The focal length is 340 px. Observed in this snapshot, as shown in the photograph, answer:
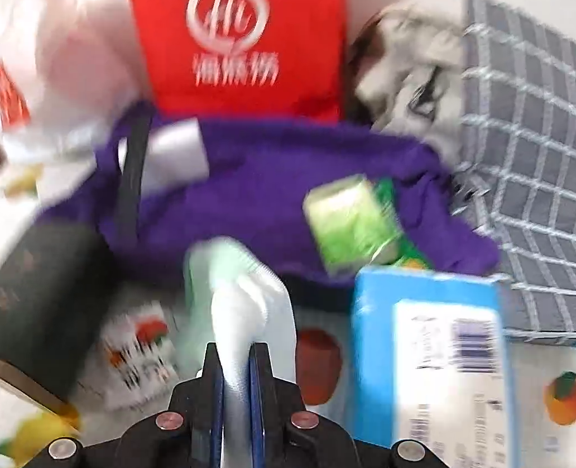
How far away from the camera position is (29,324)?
0.493 ft

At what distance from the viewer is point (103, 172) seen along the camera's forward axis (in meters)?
0.296

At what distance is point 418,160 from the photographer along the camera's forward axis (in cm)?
29.4

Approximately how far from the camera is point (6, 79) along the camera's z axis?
0.886 ft

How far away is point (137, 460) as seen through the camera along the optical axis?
0.175 feet

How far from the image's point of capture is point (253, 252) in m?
0.266

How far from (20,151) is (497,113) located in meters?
0.587

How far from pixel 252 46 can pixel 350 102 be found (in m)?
0.129

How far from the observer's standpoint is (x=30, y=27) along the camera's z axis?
24.2 cm

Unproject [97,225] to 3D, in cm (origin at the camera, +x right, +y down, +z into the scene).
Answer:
(-17.9, -1.1, 29.1)

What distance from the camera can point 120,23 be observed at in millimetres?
404

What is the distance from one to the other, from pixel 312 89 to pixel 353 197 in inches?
6.13

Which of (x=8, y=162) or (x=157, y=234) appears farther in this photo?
(x=8, y=162)

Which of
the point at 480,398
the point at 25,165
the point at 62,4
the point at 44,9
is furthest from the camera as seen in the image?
the point at 25,165

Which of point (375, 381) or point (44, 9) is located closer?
point (375, 381)

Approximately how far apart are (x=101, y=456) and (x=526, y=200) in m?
0.369

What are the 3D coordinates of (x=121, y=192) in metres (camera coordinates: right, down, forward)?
(-0.145, -0.039, 0.277)

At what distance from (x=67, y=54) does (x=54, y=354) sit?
32.9 cm

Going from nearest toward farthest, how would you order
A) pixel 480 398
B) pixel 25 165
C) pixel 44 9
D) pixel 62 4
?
pixel 480 398
pixel 44 9
pixel 62 4
pixel 25 165

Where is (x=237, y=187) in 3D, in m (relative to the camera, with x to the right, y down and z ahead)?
(-0.048, -0.045, 0.329)

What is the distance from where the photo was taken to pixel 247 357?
0.102 m

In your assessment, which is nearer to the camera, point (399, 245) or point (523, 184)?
point (399, 245)

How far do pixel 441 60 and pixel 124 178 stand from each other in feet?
1.081
